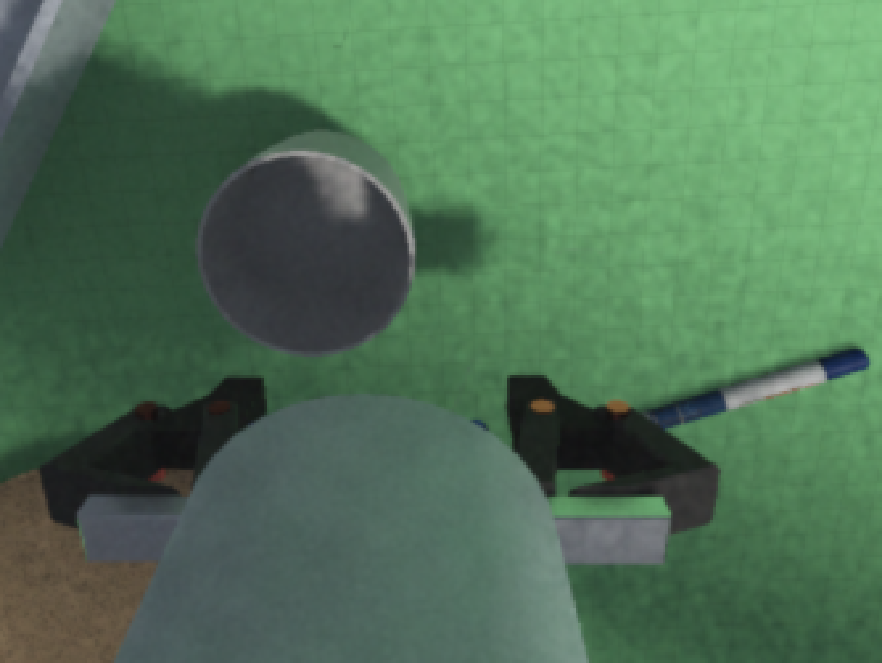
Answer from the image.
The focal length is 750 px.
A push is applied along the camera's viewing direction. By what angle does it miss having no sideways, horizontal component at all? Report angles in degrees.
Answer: 26
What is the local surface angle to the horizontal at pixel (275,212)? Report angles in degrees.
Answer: 0
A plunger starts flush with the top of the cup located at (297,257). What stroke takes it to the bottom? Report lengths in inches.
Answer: 1.3
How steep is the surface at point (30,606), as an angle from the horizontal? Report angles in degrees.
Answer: 0
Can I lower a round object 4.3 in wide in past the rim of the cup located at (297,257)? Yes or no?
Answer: no
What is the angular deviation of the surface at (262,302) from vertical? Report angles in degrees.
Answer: 4
